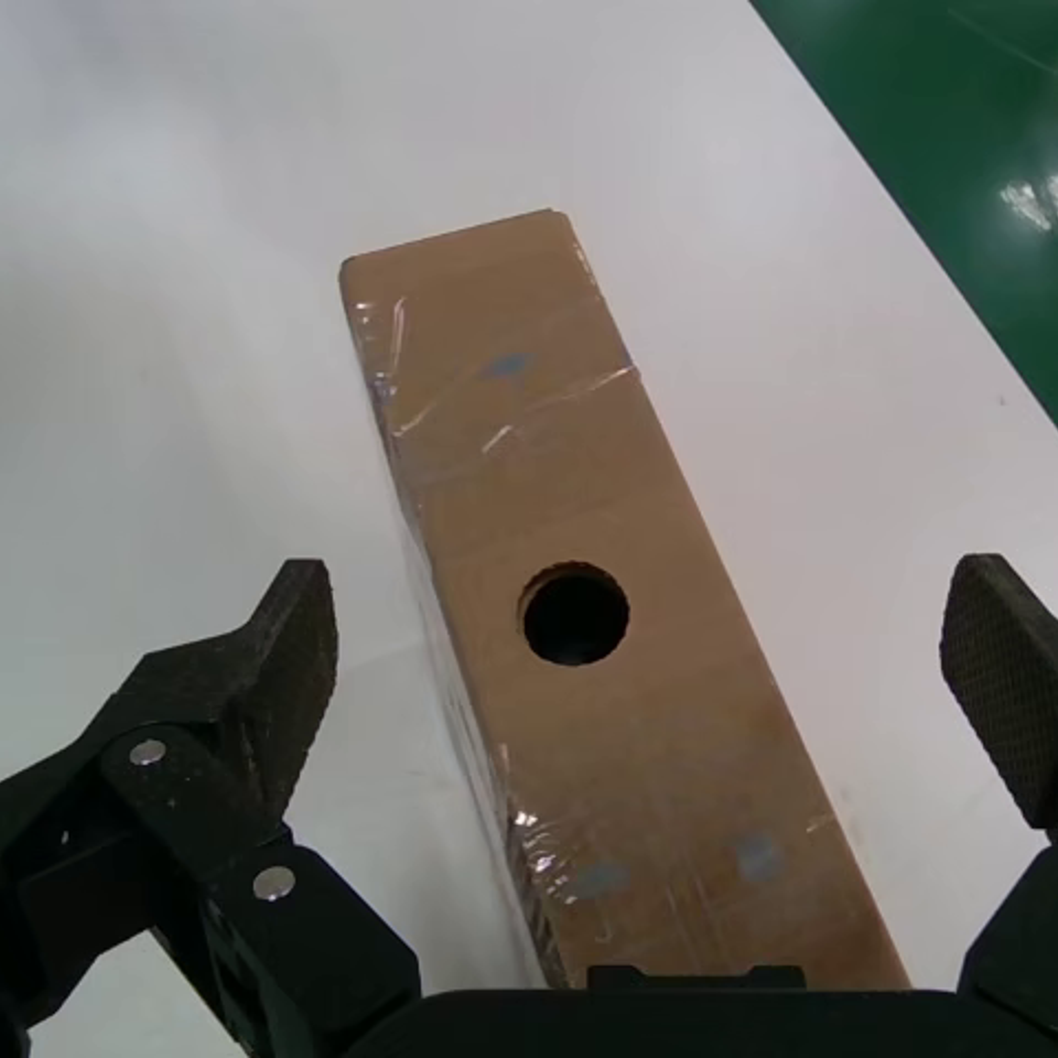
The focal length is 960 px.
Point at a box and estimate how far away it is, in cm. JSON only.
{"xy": [591, 640], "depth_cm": 17.2}
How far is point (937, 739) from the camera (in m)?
0.399
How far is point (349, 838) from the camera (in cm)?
38.0
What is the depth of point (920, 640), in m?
0.418
